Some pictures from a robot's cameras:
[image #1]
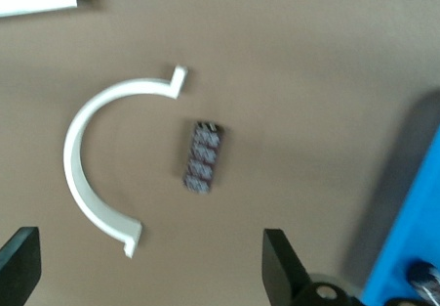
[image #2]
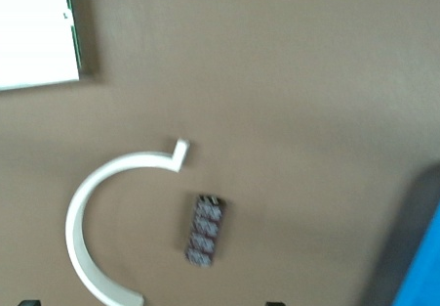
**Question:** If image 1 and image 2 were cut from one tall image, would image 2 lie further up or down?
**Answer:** Up

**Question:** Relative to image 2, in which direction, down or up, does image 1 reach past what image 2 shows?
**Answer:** Down

